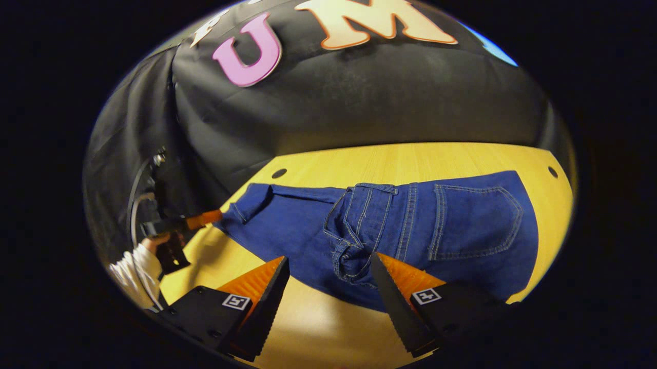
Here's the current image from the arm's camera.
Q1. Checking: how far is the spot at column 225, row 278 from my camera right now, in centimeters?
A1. 23.1 centimeters

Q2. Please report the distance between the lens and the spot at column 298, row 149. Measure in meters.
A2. 0.556 meters

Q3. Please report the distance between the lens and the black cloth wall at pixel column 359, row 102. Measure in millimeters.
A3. 379 millimeters

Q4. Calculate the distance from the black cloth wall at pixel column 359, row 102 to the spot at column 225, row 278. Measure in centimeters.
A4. 56.3 centimeters

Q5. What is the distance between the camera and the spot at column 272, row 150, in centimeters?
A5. 58.1 centimeters

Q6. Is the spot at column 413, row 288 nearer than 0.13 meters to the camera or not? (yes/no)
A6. yes

